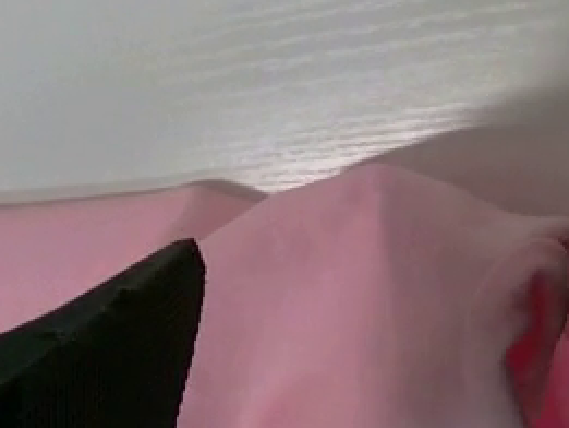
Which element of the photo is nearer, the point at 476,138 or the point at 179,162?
the point at 476,138

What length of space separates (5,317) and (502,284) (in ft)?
0.584

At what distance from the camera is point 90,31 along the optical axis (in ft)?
0.810

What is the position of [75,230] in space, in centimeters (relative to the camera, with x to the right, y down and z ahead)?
(-6.0, 0.4, 26.5)

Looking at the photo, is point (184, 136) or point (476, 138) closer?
point (476, 138)

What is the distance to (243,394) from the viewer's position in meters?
0.217

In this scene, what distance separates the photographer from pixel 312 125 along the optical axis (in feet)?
0.713

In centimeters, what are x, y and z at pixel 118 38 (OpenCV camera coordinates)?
(-4.5, -4.9, 24.2)

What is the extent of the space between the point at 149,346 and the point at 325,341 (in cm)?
7.2

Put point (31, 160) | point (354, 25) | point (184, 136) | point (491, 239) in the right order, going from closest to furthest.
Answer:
point (491, 239) → point (354, 25) → point (184, 136) → point (31, 160)

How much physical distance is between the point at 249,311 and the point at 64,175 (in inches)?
3.25

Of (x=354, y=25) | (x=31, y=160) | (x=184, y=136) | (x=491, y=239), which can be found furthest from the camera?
(x=31, y=160)

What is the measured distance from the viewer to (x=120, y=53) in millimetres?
244

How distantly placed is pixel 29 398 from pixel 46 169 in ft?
0.598

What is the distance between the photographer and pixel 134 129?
0.808ft

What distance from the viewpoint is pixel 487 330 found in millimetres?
165

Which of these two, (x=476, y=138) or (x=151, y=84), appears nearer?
(x=476, y=138)

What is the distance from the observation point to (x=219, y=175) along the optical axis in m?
0.235

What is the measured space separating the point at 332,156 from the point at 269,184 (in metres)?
0.021

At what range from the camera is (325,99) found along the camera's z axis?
21.4 centimetres

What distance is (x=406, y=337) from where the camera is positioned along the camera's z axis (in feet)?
0.572

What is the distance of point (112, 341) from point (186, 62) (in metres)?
0.132

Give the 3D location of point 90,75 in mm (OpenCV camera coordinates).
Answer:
(-54, -39, 250)
